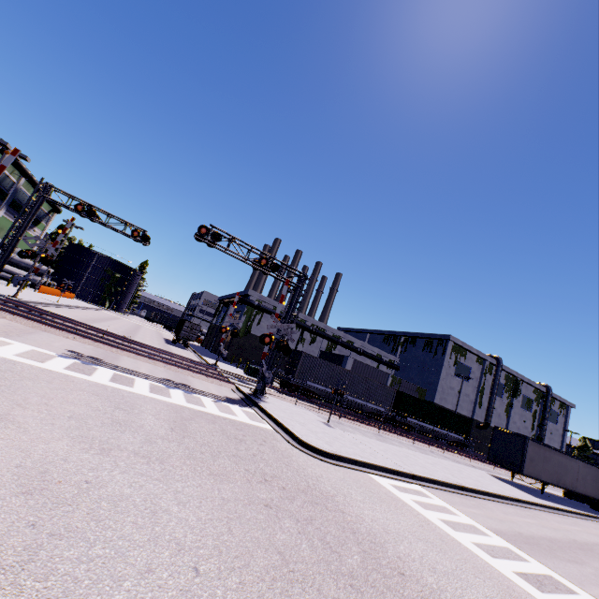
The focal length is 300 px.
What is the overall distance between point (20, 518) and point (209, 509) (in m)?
2.54

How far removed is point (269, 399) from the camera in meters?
19.4

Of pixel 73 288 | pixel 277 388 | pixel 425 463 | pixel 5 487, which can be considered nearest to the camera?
pixel 5 487

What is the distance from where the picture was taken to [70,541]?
11.2 ft

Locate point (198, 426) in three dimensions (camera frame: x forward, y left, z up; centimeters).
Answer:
(930, 313, -394)

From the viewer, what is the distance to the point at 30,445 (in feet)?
16.2

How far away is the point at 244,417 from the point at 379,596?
9.08 metres

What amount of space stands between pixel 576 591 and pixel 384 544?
575cm

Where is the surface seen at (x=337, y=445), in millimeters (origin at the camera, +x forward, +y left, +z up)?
(12945, -1638, -6291)

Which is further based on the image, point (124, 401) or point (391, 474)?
point (391, 474)

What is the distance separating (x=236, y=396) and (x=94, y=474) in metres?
13.0

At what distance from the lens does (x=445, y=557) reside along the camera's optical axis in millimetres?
6582

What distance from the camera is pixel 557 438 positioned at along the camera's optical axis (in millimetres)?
61656

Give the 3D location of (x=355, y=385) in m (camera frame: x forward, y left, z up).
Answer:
(30.36, -5.64, -8.68)

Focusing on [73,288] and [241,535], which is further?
[73,288]

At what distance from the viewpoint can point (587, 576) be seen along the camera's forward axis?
8.86 m

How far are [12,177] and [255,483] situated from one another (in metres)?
53.3

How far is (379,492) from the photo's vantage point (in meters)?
9.42

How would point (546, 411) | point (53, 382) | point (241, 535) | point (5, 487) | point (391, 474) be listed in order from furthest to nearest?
point (546, 411) > point (391, 474) > point (53, 382) > point (241, 535) > point (5, 487)

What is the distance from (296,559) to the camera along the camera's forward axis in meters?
4.59

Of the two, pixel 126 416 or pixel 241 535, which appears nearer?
pixel 241 535

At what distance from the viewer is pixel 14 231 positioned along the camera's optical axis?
22156mm

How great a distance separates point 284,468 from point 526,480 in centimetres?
3840
